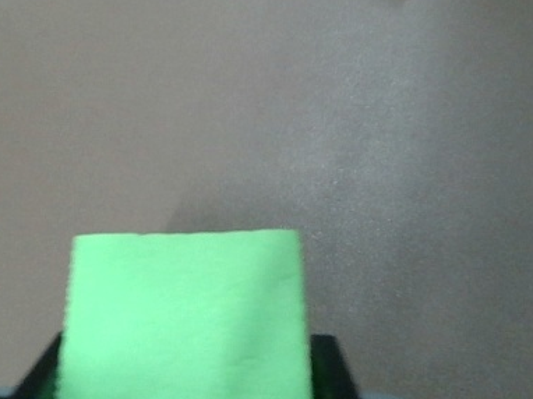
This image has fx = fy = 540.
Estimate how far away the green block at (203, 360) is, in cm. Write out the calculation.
Real span ≈ 6.0 cm
Edges: (60, 363), (306, 359)
Span in pixels = √((306 - 60)² + (363 - 359)²) = 246 px
Distance from the camera = focal length × real span / span in pixels = 540 × 6.0 / 246 = 13.2 cm
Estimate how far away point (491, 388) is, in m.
0.173
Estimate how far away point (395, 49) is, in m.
0.236
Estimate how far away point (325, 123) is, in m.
0.224
